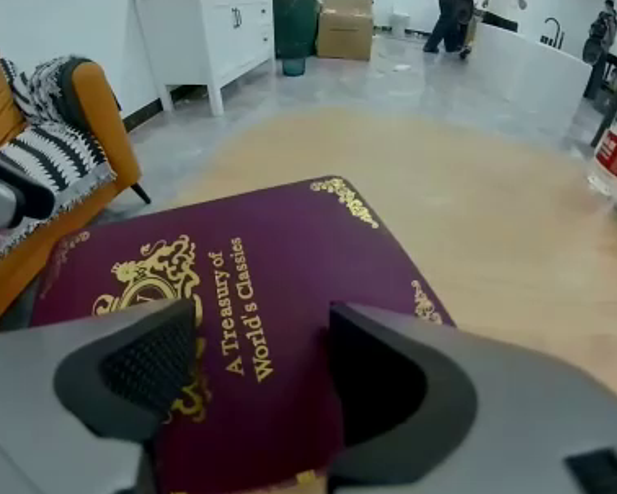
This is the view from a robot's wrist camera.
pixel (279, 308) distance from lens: 11 cm
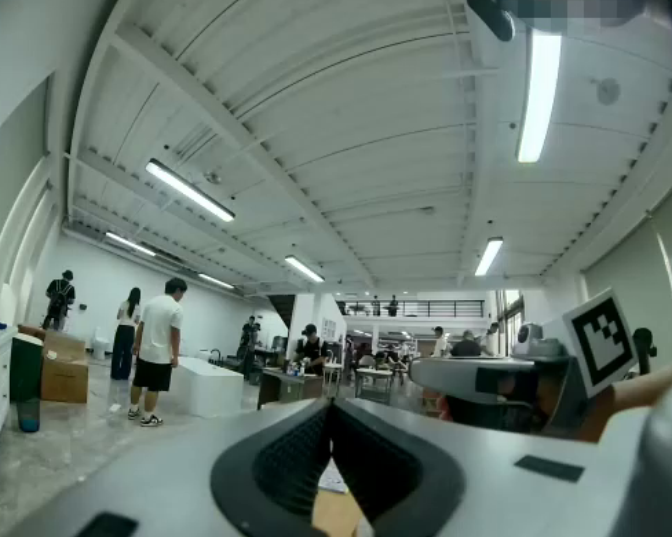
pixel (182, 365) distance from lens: 239 cm
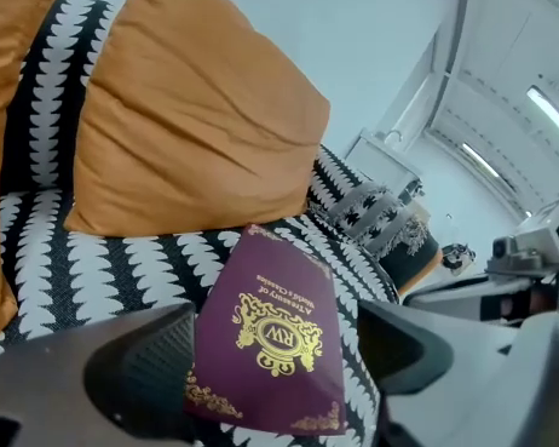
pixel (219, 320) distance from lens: 14 cm
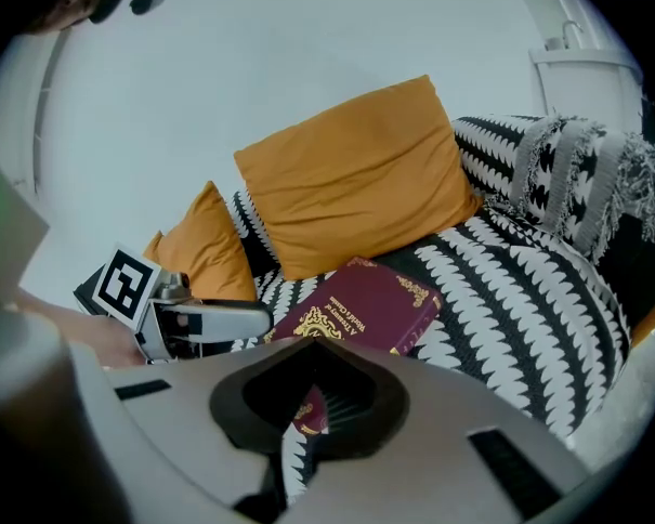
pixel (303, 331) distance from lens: 22 cm
